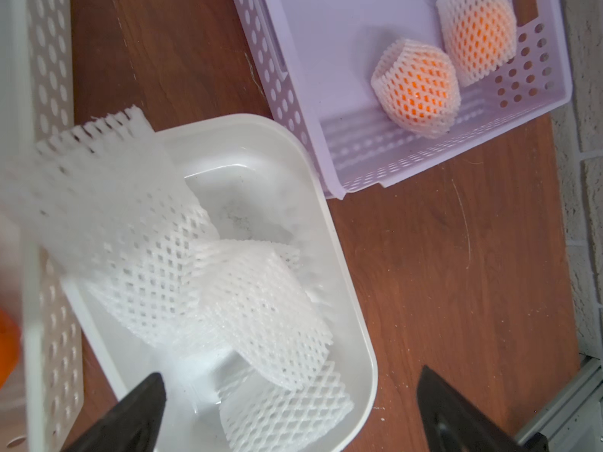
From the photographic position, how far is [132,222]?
0.457 ft

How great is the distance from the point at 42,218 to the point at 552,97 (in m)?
0.46

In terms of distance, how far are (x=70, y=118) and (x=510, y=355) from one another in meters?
0.58

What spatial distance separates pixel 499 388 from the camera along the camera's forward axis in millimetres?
382

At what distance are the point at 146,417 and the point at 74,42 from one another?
24.0 cm

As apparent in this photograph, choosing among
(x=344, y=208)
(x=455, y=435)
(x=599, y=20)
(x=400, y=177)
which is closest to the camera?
(x=455, y=435)

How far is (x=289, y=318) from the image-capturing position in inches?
7.12

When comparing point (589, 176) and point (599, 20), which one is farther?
point (589, 176)

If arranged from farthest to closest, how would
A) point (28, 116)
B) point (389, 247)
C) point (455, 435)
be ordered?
point (389, 247) → point (28, 116) → point (455, 435)

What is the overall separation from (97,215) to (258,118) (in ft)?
0.35

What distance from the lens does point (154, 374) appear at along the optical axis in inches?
3.46

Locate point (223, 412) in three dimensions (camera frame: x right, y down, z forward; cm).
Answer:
(-6.3, 14.0, 20.0)

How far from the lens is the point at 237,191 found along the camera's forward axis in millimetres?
225

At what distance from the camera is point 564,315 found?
452 mm

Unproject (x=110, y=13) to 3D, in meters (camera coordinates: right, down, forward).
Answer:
(-0.144, -0.151, 0.194)

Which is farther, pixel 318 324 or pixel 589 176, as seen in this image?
pixel 589 176

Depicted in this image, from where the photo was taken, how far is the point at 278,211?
9.25 inches

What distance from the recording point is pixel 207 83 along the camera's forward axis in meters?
0.22

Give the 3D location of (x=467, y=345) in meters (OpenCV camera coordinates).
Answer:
(0.225, 0.152, 0.353)

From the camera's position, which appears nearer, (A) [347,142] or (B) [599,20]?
(A) [347,142]

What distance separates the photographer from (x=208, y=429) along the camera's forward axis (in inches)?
8.21

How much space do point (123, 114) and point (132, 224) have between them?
53mm

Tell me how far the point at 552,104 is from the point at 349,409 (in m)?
0.36
